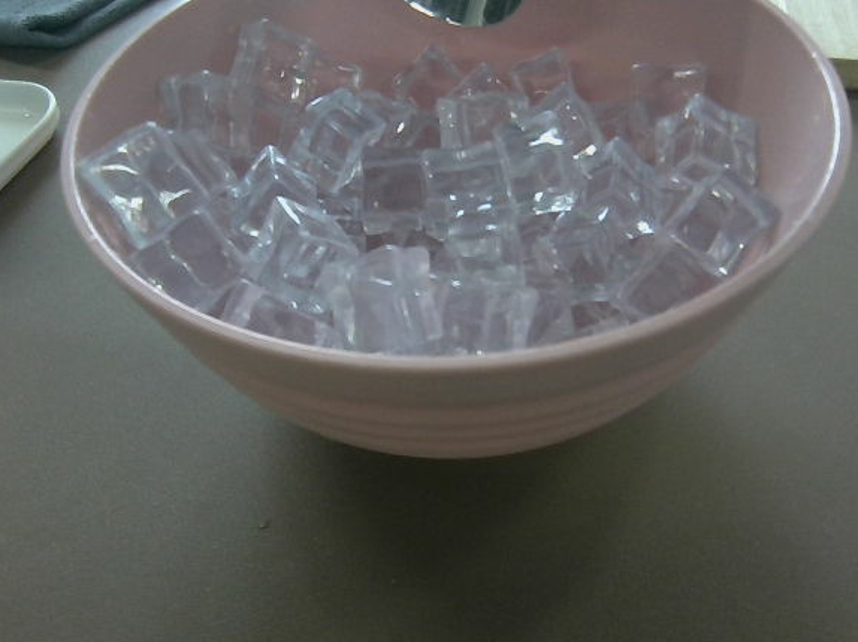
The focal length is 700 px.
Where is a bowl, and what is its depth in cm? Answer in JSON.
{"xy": [480, 405], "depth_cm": 13.3}
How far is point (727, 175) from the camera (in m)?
0.190
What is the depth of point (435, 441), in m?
0.151
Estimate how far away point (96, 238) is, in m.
0.149
